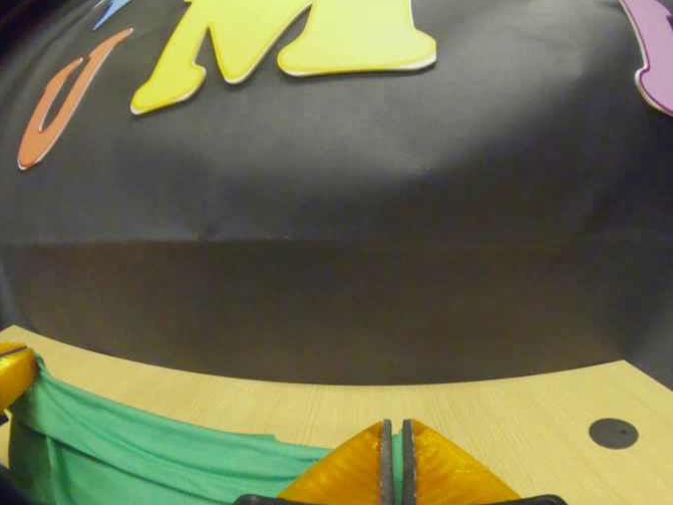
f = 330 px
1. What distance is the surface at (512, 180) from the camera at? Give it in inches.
9.1 in
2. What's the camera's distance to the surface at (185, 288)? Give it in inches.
12.1 in
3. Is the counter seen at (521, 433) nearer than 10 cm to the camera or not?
No
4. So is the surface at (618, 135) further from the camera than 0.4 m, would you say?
No
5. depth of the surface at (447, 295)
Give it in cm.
27.5 cm
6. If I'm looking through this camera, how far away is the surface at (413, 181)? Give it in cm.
24.5 cm
